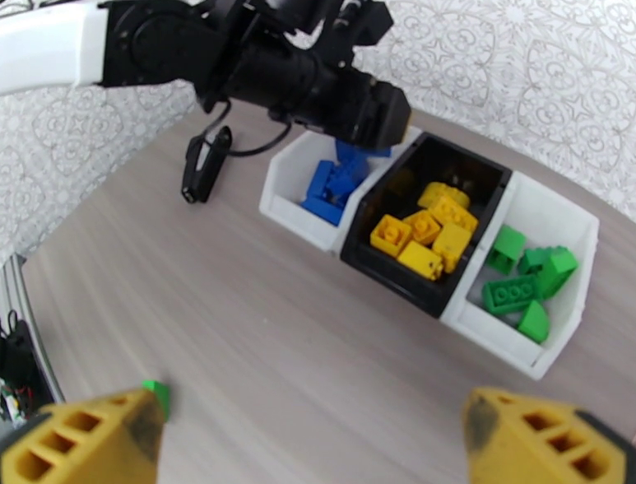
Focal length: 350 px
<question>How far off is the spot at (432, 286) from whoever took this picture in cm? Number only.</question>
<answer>30.4</answer>
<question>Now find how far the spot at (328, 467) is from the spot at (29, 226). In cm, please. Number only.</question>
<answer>71.6</answer>
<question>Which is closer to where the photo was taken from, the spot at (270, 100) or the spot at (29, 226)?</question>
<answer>spot at (270, 100)</answer>
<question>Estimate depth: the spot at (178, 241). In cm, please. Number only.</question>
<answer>44.0</answer>
